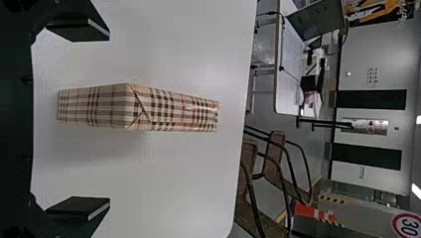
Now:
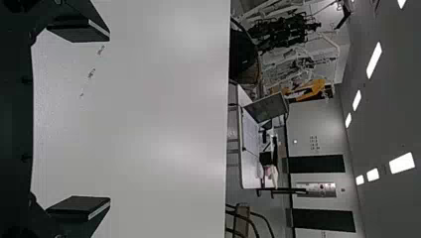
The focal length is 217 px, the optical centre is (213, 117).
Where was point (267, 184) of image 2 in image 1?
[306, 113]
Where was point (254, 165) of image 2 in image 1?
[293, 89]
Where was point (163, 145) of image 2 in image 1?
[141, 24]
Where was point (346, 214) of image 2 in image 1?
[393, 153]
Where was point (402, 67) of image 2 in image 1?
out of view
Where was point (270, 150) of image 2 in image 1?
[315, 73]
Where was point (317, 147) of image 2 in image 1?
[375, 80]
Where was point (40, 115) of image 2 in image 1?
out of view
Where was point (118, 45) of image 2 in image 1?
out of view
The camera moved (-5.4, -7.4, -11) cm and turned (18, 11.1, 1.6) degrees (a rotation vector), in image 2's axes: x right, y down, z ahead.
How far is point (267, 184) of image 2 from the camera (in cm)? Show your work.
Same point in image 1: (306, 113)
Lens distortion: small
With the camera's turn undone = (306, 113) rotated by (-18, -11.1, -1.6) degrees = (263, 179)
Shift in y = 179 - 184 = -5 px, too small to triangulate
Depth ≈ 171.6 cm
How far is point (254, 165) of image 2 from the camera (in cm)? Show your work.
Same point in image 1: (293, 89)
Lens distortion: small
With the camera's turn undone = (293, 89) rotated by (-18, -11.1, -1.6) degrees = (248, 156)
Shift in y = 156 - 165 = -9 px, too small to triangulate
Depth ≈ 138.0 cm
